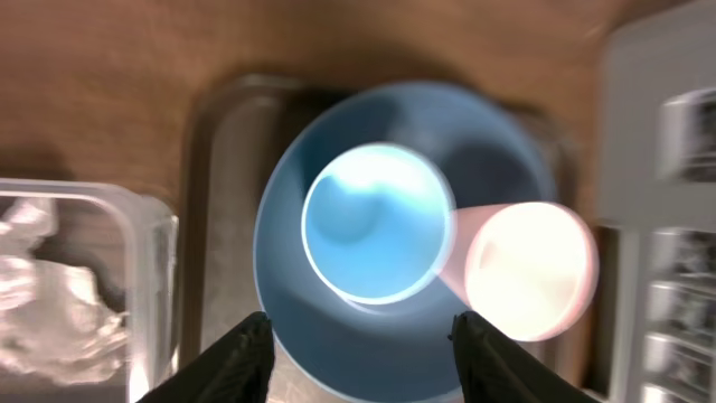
To keep clear of the cup at (520, 270), should the operator jog the gripper to the left or right, as seen in the camera image?
Answer: left
If the cup at (520, 270) were pushed to the left in the image, would it end up nearer the photo's centre?
Answer: yes
